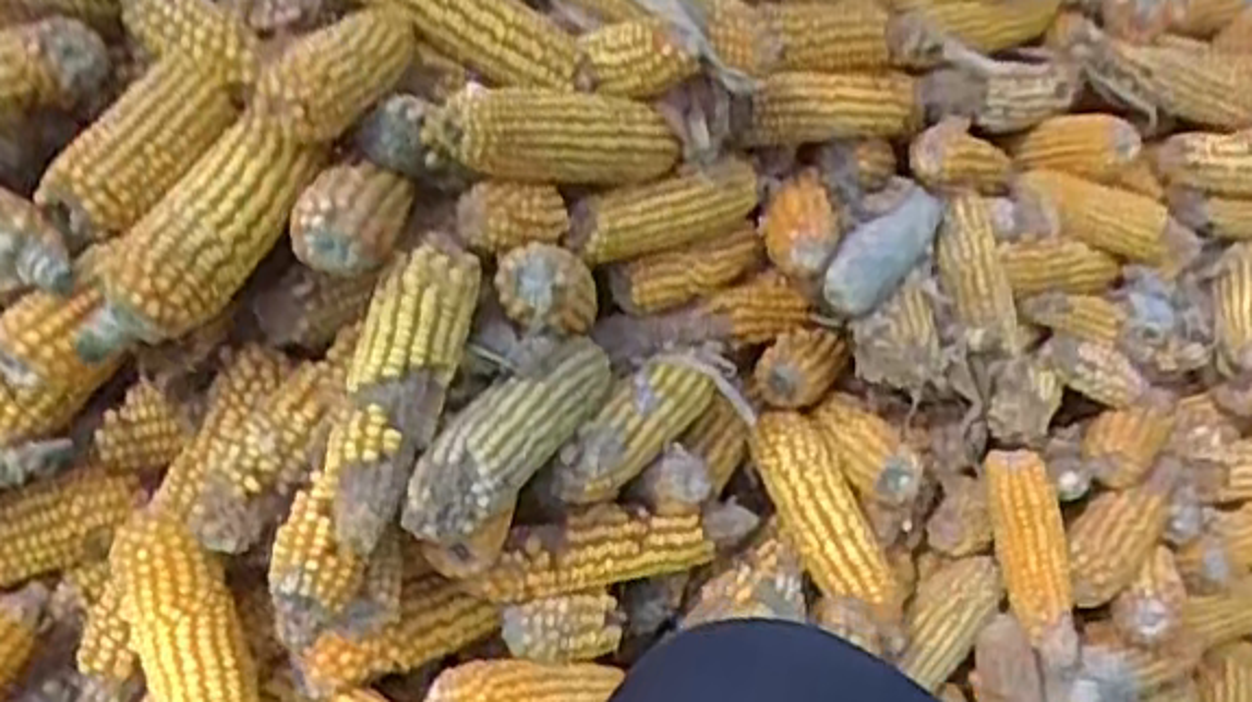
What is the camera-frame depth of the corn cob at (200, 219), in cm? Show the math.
Opposite edges: (302, 140), (87, 359)
True span across the view ≈ 14.1 cm
Apparent span = √((302 - 87)² + (359 - 140)²) = 307 px
Focal length ≈ 1280 px
Distance = focal length × true span / apparent span = 1280 × 14.1 / 307 = 58.8 cm
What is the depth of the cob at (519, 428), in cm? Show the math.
Opposite edges: (592, 340), (414, 537)
True span across the view ≈ 13.9 cm
Apparent span = √((592 - 414)² + (537 - 340)²) = 266 px
Distance = focal length × true span / apparent span = 1280 × 13.9 / 266 = 66.9 cm
